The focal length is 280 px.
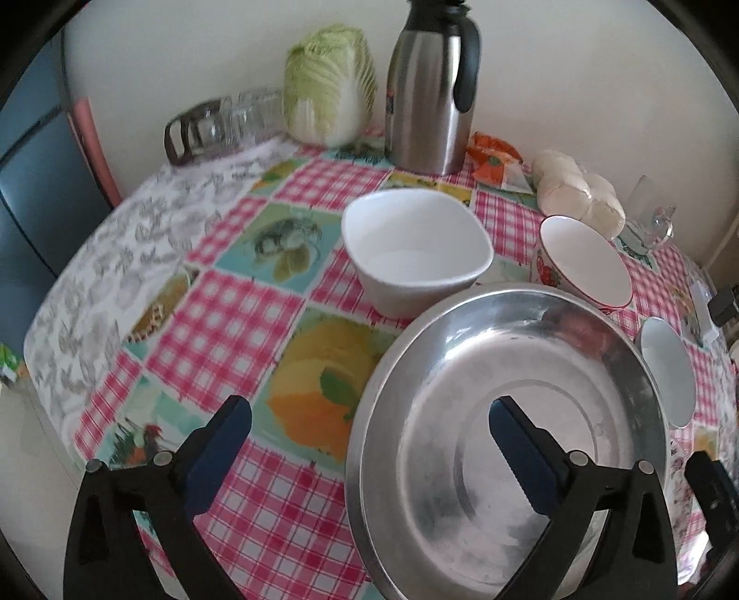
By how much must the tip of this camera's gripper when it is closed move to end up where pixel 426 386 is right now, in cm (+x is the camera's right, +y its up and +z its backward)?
(3.6, -0.8, -3.9)

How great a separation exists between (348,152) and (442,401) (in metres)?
0.405

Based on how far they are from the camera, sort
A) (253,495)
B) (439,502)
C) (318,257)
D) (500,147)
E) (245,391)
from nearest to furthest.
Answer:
1. (439,502)
2. (253,495)
3. (245,391)
4. (318,257)
5. (500,147)

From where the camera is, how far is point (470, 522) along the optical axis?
0.123 m

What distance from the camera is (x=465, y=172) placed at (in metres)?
0.374

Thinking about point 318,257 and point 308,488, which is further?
point 318,257

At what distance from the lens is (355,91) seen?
0.314 meters

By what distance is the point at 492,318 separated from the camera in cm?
18.2

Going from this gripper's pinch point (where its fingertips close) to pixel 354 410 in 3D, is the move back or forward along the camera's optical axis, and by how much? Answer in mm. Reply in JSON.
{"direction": "forward", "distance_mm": 62}

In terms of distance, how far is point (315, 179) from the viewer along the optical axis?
1.141ft

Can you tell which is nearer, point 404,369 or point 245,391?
point 404,369

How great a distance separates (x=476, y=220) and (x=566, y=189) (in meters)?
0.197

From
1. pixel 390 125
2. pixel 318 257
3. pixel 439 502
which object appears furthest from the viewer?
pixel 390 125

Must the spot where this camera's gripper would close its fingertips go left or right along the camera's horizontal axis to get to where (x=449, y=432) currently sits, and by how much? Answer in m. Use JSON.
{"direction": "right", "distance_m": 0.049}

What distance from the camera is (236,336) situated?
0.728 feet

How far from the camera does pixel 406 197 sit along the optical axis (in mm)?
232

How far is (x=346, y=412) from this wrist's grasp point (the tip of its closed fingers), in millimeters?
70

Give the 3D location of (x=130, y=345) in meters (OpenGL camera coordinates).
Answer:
(-0.243, -0.029, -0.214)

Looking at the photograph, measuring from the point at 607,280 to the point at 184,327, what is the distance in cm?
41.7

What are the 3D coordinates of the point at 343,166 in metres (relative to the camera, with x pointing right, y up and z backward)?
(-0.036, 0.219, -0.371)

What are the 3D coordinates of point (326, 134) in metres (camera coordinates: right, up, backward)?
(-0.064, 0.280, -0.366)

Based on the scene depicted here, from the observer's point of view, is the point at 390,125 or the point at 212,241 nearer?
the point at 212,241

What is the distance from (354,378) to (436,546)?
0.429 ft

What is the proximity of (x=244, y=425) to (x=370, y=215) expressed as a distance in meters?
0.193

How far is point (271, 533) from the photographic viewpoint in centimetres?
13.9

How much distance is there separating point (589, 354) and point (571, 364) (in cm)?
1.8

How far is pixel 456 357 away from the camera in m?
0.182
